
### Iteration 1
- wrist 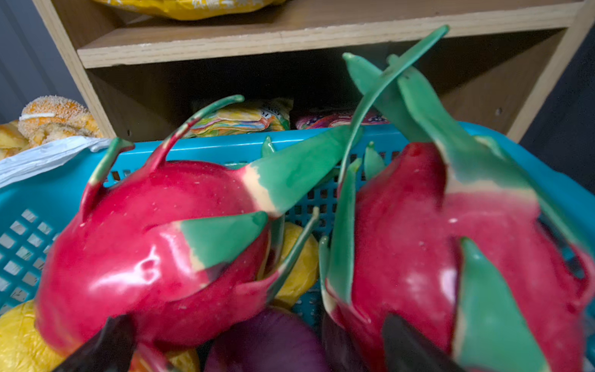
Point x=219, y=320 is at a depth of 9 cm.

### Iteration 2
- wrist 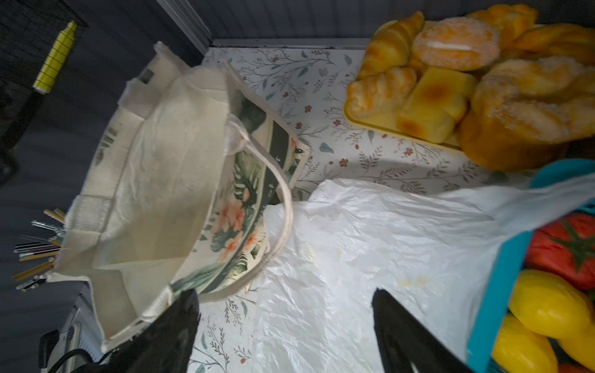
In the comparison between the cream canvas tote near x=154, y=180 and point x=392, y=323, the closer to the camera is point x=392, y=323.
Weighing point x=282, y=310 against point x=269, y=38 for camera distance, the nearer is point x=282, y=310.
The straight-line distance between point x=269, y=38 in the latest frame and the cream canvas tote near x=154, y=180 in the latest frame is 48 cm.

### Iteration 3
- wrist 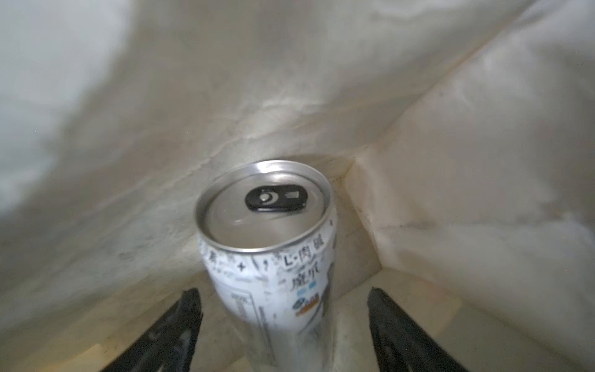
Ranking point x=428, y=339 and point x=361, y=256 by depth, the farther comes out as point x=361, y=256.
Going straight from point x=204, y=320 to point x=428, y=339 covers 18 cm.
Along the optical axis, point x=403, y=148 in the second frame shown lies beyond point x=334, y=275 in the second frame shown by 5 cm.

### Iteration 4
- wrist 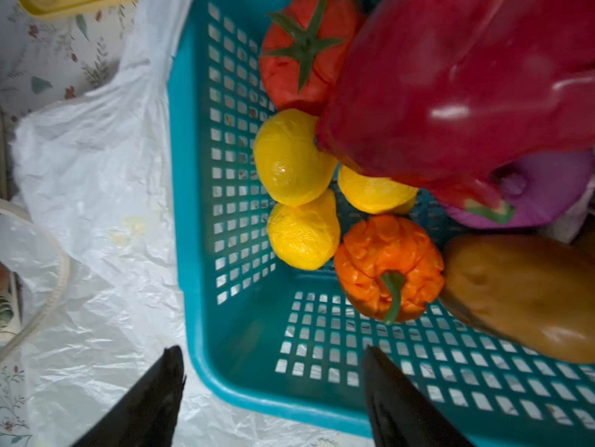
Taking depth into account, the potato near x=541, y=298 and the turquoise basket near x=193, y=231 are 18 cm apart.
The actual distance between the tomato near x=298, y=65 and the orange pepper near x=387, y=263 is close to 13 cm.

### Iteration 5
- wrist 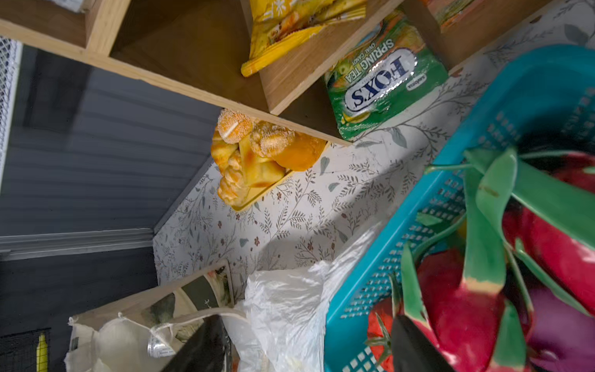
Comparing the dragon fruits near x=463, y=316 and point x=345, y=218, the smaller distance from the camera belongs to the dragon fruits near x=463, y=316.
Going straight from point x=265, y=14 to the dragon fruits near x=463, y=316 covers 30 cm.
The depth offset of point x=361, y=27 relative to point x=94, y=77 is -24 cm.

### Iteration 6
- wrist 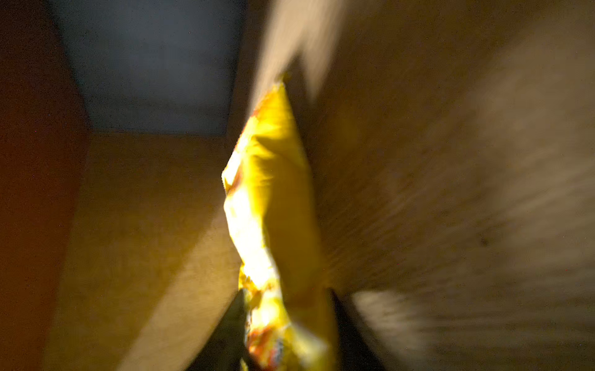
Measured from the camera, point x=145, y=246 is 18 cm away.
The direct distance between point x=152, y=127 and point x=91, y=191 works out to 9 cm.
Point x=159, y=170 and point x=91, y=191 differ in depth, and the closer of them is point x=91, y=191.
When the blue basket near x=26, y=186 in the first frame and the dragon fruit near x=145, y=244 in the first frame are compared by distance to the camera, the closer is the dragon fruit.
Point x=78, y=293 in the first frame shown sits 8 cm from the camera.
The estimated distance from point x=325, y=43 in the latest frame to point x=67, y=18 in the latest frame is 22 cm.
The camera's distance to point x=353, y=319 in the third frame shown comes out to 18 cm.
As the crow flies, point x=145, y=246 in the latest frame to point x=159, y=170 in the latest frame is 8 cm.
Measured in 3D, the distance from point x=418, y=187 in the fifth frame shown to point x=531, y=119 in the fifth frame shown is 11 cm.
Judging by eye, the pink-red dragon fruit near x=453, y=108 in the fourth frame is 9 cm from the camera.
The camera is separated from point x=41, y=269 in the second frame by 39 cm.
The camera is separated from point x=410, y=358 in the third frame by 6 cm.
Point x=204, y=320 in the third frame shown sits 18 cm from the camera.
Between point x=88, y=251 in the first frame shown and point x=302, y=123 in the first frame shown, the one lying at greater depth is point x=302, y=123 in the first frame shown.
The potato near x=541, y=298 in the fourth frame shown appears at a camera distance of 14 cm.
